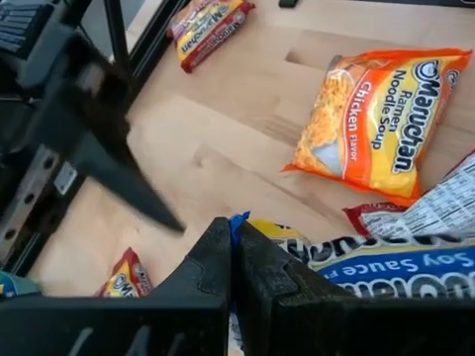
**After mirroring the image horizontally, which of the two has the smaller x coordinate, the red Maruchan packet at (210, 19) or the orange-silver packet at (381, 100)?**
the orange-silver packet

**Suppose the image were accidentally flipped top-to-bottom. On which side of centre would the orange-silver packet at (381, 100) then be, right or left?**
right

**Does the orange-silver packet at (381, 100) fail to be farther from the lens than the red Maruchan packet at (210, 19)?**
yes

